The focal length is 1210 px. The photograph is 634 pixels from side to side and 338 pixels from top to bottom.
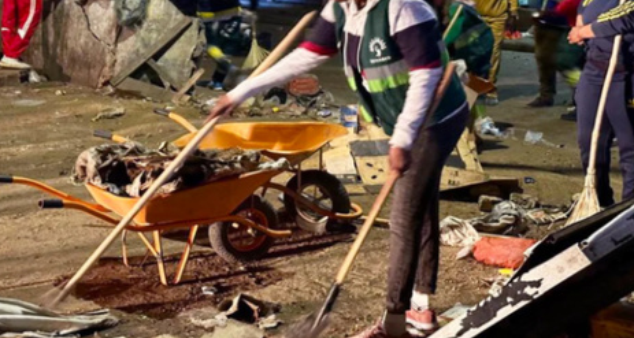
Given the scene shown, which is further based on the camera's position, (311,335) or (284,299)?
(284,299)

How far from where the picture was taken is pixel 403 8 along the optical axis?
509 centimetres

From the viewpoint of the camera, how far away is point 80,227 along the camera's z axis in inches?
302

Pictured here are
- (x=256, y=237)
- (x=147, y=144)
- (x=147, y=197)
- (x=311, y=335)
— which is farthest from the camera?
(x=147, y=144)

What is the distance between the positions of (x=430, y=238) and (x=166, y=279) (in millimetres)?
1704

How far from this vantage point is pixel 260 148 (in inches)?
287

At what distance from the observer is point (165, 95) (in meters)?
12.1

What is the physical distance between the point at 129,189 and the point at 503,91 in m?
7.41

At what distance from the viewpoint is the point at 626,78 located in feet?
23.8

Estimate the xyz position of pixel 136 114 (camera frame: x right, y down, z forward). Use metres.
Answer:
(-1.71, -0.52, 11.48)

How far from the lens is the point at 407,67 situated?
17.0 feet

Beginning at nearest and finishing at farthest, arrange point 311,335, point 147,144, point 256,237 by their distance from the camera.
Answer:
point 311,335
point 256,237
point 147,144

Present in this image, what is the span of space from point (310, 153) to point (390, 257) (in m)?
1.89

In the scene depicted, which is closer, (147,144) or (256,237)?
(256,237)

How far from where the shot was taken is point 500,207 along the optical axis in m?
7.79

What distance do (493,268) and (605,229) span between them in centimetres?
212

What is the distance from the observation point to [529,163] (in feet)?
31.4

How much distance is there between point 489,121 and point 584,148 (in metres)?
3.18

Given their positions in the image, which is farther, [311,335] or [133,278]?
[133,278]

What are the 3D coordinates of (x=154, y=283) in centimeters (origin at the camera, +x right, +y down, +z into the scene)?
(-89, 63, 661)

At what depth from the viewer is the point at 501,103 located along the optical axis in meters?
12.3

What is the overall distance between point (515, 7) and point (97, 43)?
173 inches

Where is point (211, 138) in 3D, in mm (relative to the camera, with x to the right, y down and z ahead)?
(-630, -180, 7234)
